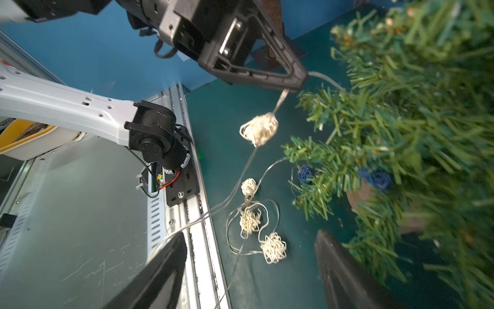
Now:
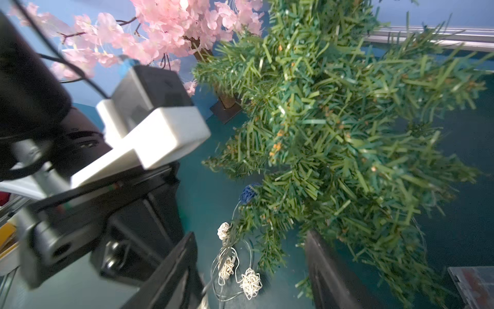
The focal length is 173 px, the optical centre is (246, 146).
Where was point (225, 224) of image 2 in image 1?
[252, 181]
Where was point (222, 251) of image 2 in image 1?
[244, 206]
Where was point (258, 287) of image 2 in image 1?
[282, 256]
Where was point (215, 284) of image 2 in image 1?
[231, 236]
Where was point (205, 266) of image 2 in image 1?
[220, 215]
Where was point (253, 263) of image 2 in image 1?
[278, 229]
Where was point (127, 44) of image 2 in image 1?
out of view
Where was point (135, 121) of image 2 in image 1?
out of view
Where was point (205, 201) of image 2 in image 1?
[232, 150]
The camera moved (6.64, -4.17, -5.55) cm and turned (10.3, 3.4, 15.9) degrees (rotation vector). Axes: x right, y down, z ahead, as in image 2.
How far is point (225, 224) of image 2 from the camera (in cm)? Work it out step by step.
In image 1: (252, 181)
Lens distortion: small, but non-square pixels can throw off triangulation
Estimated depth ≈ 38.8 cm
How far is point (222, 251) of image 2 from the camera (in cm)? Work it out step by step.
In image 1: (244, 206)
Lens distortion: small, but non-square pixels can throw off triangulation
Estimated depth ≈ 36.1 cm
